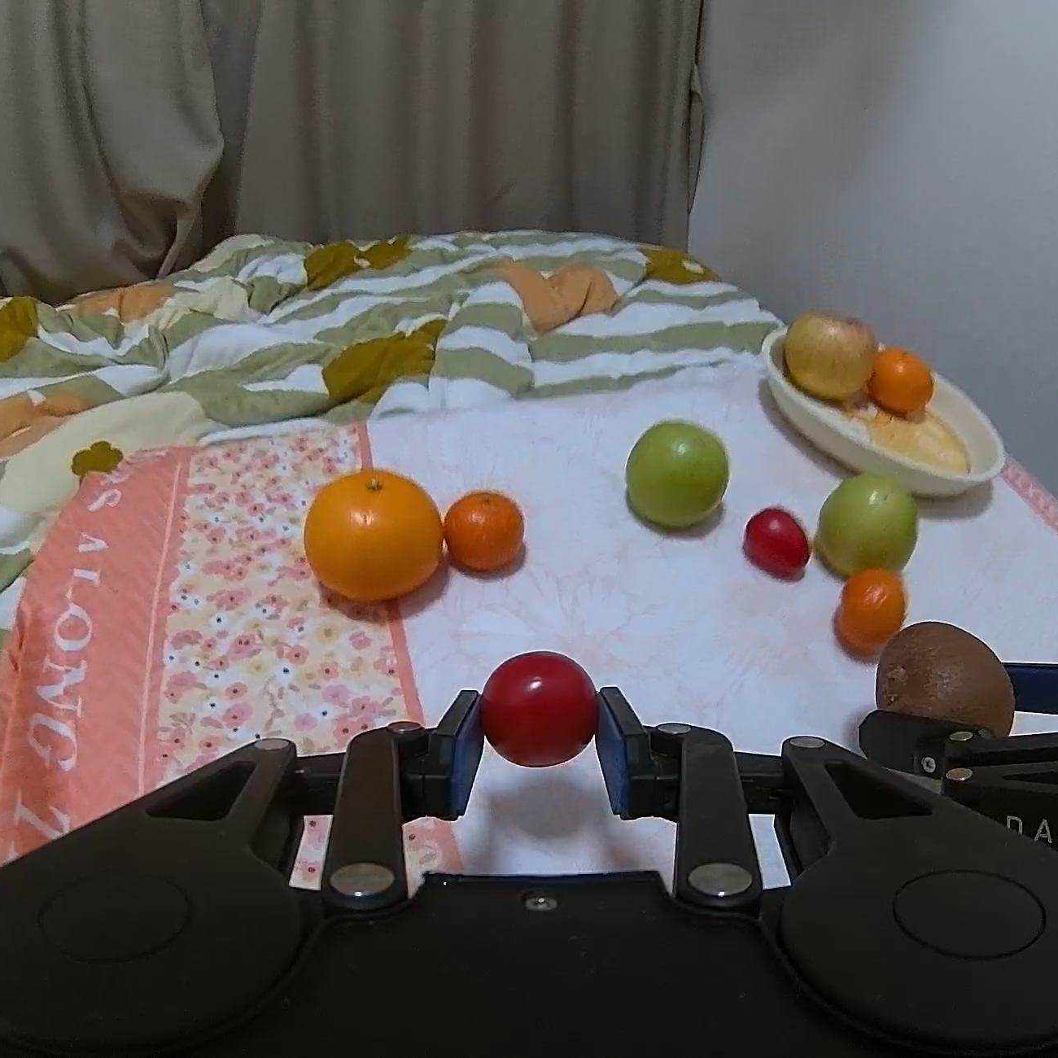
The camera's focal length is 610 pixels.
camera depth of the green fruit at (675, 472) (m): 0.28
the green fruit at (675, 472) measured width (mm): 50
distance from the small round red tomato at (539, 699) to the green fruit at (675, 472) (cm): 17
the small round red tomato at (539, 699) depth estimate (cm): 14
